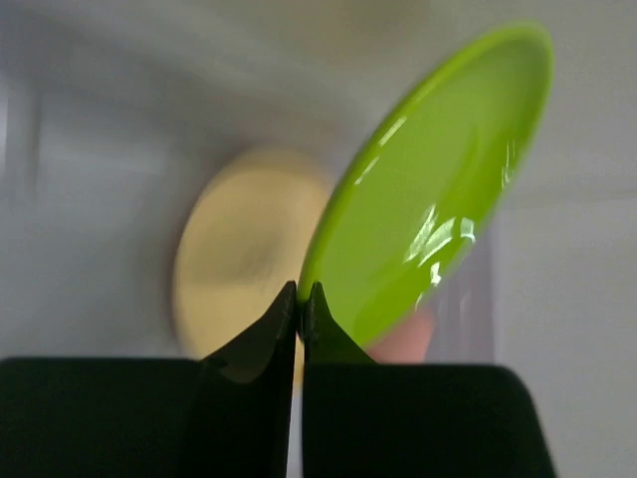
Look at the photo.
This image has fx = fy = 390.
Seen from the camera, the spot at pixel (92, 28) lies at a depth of 20.4 cm.
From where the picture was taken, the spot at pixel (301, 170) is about 32.5 cm away.
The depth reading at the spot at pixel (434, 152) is 19.0 cm.
